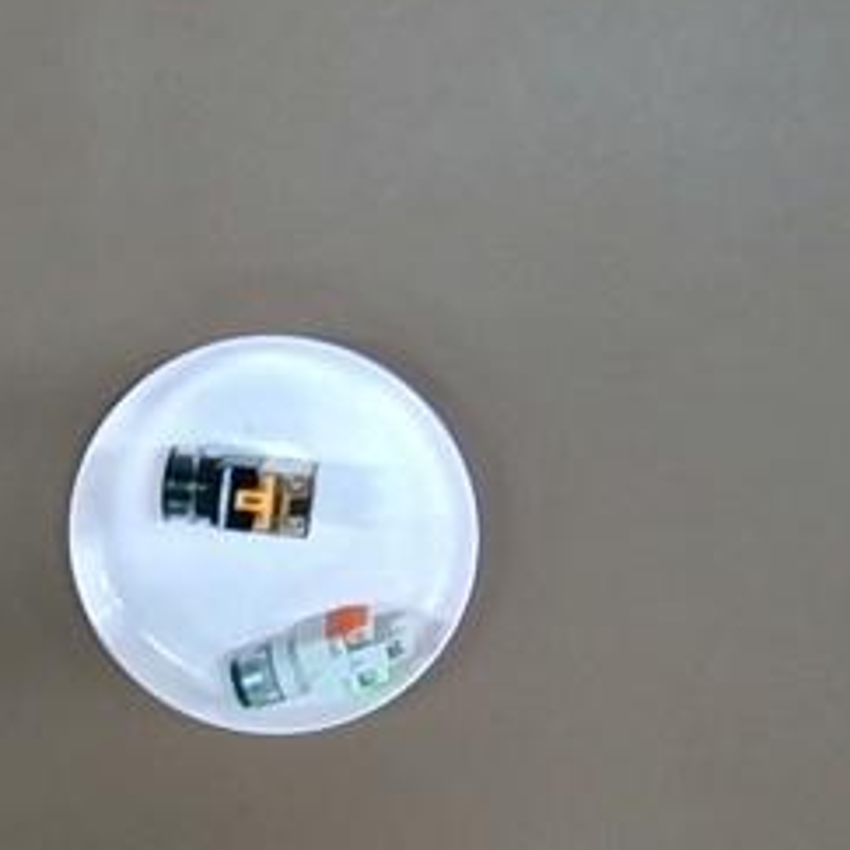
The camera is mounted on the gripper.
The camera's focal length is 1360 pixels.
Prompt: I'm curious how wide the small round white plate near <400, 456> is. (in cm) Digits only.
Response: 18.5

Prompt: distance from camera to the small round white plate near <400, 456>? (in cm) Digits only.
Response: 61.2

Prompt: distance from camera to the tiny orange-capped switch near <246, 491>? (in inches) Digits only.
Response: 23.2

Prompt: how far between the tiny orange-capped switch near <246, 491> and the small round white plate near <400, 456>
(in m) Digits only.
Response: 0.073

